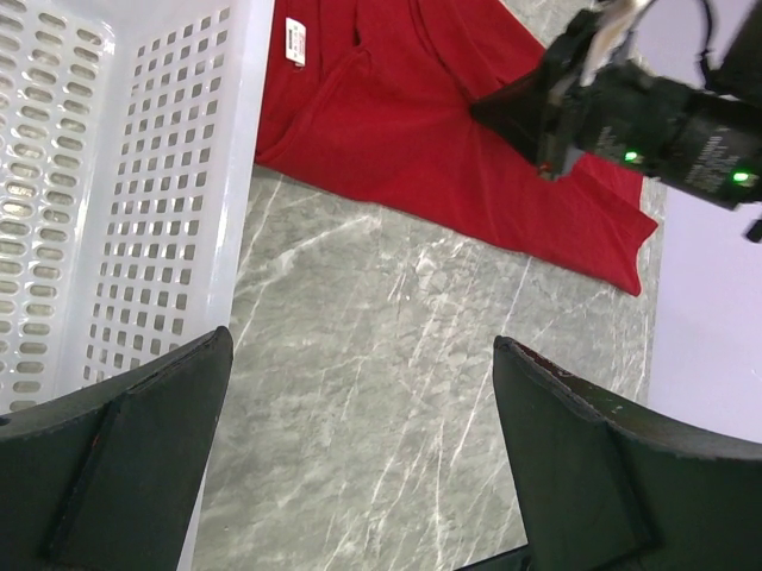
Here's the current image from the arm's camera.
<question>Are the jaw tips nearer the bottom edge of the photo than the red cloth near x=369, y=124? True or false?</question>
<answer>true</answer>
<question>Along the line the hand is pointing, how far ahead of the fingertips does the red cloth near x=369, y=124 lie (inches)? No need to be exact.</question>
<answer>9</answer>
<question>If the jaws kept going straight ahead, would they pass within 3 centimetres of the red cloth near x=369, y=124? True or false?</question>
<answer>false</answer>
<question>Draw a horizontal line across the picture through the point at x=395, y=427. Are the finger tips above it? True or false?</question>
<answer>true</answer>
